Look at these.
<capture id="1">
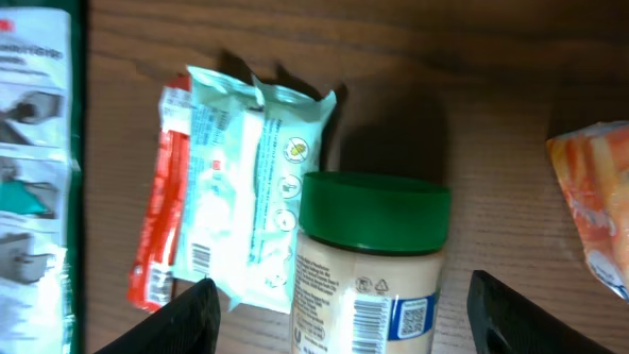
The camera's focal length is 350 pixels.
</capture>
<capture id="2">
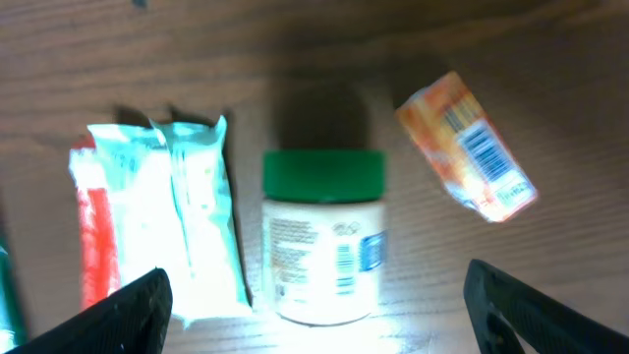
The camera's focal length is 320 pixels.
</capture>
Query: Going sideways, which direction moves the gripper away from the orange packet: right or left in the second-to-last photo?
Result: Right.
